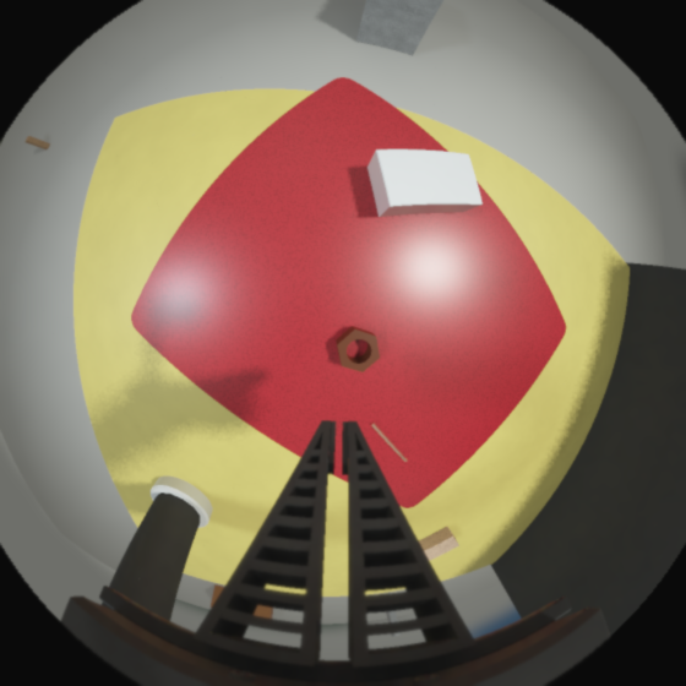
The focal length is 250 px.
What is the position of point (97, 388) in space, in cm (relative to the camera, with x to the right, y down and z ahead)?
(-30.8, 5.8, 19.6)

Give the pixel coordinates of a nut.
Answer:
(365,357)

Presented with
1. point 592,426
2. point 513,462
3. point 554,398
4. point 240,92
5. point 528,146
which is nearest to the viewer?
point 240,92

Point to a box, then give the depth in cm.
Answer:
[423,181], 15.3 cm

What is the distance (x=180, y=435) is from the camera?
0.221 m

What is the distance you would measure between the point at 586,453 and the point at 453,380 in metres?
0.471

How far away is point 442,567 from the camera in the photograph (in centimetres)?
37.1

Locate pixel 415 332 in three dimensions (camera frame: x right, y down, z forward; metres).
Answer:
(0.066, -0.009, 0.217)

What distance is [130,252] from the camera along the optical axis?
0.169 m

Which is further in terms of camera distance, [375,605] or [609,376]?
[609,376]

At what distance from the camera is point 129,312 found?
0.184 meters

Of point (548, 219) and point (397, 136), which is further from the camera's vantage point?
point (548, 219)

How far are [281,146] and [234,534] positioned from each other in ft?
1.601

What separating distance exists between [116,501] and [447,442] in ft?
7.561

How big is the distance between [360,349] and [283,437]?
117mm

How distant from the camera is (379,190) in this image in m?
0.168

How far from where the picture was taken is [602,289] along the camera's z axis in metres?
0.239

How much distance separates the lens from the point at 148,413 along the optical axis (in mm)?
211

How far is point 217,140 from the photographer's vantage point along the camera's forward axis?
0.154 meters
